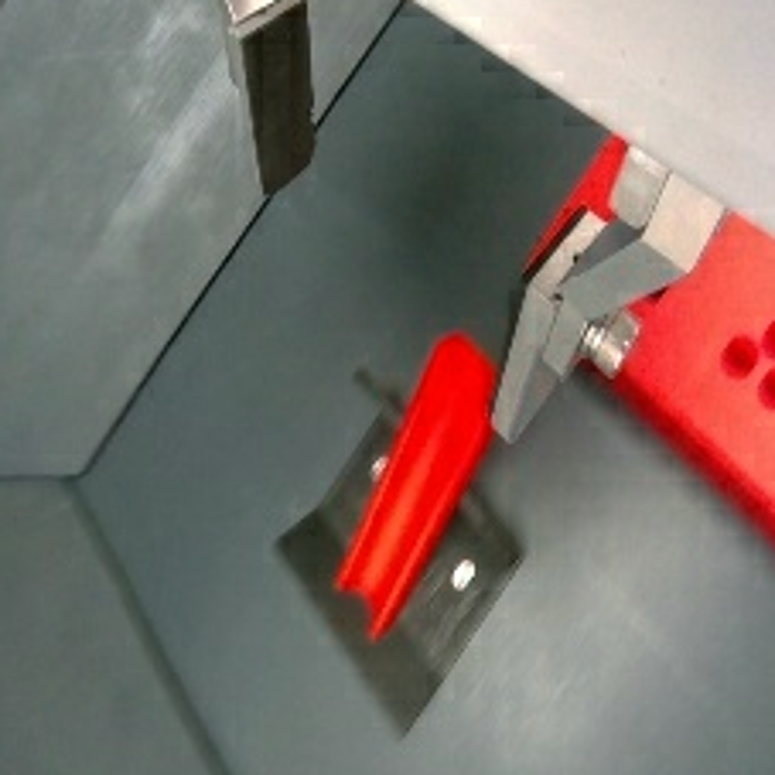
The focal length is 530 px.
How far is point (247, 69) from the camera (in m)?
0.14
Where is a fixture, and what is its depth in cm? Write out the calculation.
Location: (411, 568)
Edges: (358, 598), (481, 354)
Size in pixels = √((481 − 358)² + (598 − 354)²) = 273 px
True size ≈ 15.2 cm
Distance from the camera = focal length × true size / size in pixels = 530 × 15.2 / 273 = 29.5 cm
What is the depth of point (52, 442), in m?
0.44
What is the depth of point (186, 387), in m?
0.44
